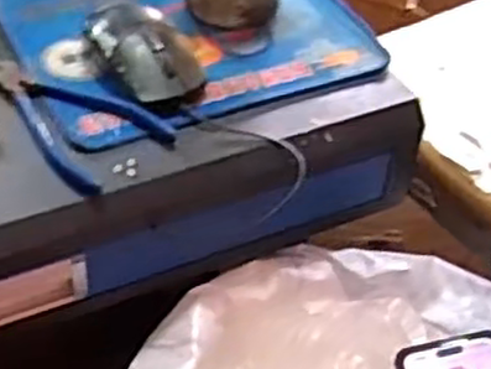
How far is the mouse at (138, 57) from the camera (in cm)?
63.0
